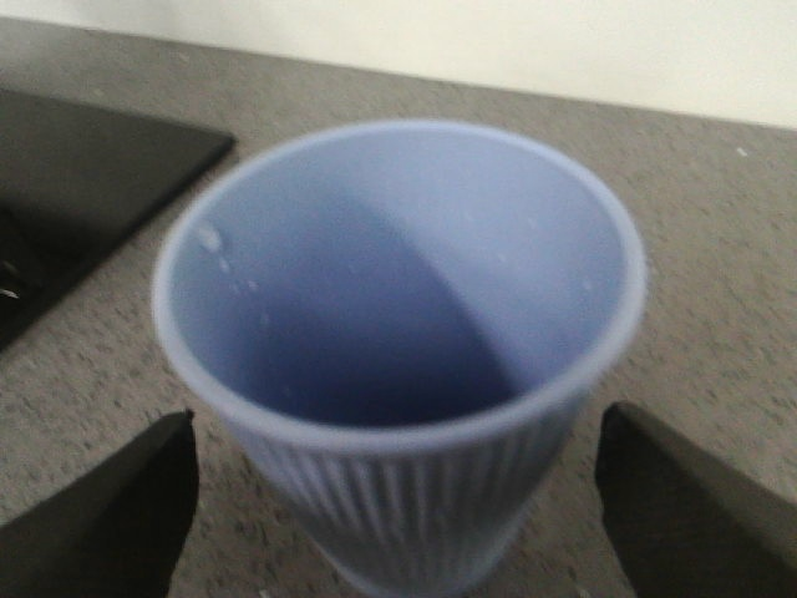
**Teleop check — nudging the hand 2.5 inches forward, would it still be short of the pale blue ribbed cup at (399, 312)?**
Nope

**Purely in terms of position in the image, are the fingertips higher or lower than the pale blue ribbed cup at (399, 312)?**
Lower

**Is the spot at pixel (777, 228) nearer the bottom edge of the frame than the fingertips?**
Nope

